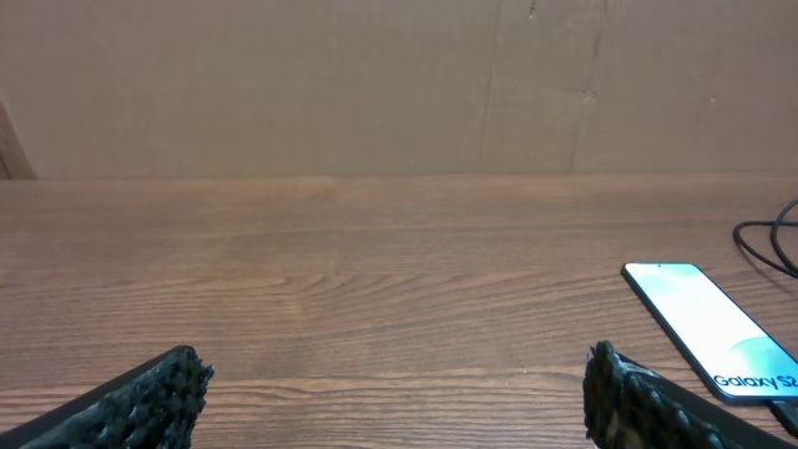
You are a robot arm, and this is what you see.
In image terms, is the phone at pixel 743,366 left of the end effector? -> Nope.
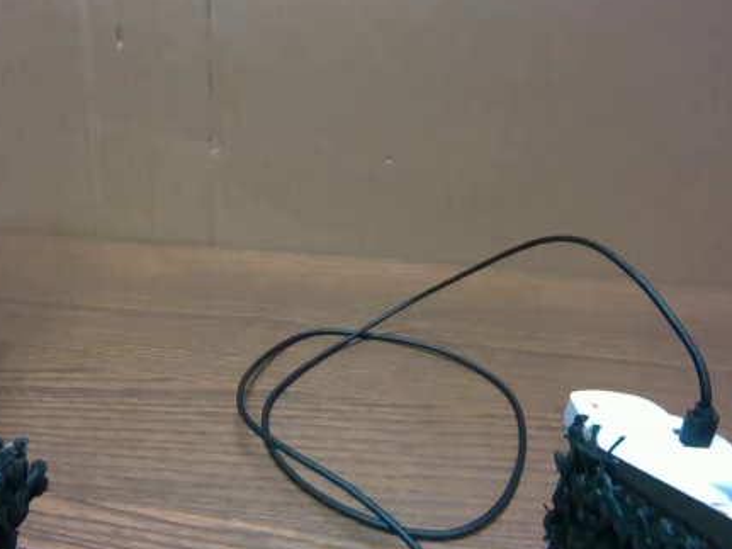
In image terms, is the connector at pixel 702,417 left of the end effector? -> Nope.
